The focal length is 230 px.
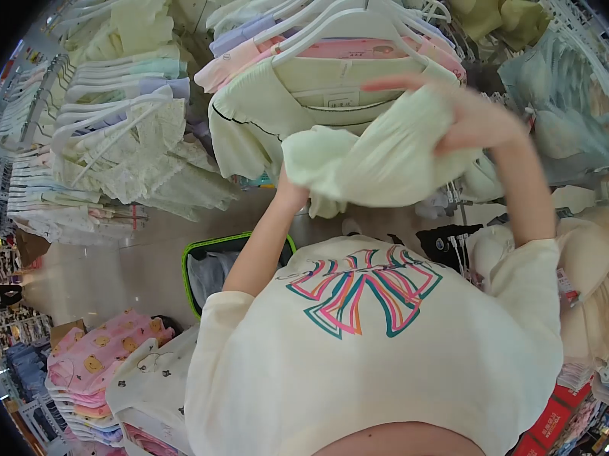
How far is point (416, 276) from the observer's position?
0.224 m

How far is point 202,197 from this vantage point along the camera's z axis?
744 mm

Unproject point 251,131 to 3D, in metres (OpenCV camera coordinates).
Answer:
(-0.093, -0.169, 0.376)

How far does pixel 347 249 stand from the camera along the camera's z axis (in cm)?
34.5

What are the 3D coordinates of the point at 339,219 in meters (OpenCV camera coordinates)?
(0.192, -0.046, 1.287)

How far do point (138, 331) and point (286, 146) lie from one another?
40.39 inches

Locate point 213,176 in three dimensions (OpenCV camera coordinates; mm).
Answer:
(-289, -164, 686)

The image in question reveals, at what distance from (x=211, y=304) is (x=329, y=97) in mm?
364

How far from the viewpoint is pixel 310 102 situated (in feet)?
1.093

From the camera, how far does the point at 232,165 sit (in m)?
0.481

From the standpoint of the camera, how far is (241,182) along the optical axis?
1162 mm

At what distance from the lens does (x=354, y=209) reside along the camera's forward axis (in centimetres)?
133.7

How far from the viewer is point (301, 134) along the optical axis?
26.4cm

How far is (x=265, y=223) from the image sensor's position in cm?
32.9

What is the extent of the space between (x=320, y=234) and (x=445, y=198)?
2.235 feet
